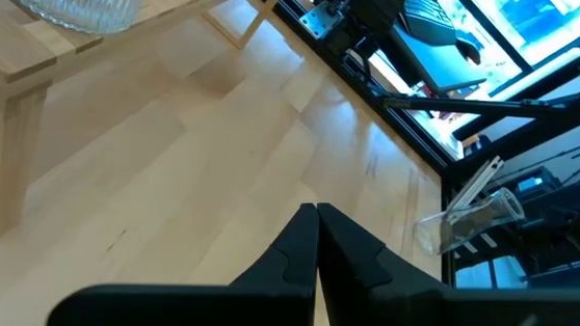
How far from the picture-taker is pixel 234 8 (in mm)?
543

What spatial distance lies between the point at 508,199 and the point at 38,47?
525mm

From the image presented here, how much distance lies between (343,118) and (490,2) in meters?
3.373

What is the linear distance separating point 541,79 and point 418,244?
2.372 metres

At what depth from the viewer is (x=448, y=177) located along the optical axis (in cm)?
71.2

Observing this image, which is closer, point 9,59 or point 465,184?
point 9,59

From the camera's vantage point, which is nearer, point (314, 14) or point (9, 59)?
point (9, 59)

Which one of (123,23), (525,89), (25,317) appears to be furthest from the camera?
(525,89)

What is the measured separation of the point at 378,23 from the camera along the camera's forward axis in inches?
22.48

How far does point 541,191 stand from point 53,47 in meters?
3.330

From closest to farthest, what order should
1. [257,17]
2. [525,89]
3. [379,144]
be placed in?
[257,17] → [379,144] → [525,89]

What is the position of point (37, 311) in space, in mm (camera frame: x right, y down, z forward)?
(-162, 96, 212)

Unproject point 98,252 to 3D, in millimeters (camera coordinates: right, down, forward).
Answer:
(-145, 68, 250)

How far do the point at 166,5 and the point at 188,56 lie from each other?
25.8 centimetres

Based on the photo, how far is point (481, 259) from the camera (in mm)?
776

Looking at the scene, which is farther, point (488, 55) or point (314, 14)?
point (488, 55)

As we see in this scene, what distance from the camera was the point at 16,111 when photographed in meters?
0.127

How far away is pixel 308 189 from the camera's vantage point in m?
0.436

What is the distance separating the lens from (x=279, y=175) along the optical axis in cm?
41.5

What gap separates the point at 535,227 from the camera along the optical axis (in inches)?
28.70

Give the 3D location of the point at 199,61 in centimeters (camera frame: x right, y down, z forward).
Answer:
(-11.7, -13.1, 42.8)

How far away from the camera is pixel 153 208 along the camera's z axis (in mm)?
294

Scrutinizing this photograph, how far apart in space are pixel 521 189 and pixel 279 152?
126.03 inches
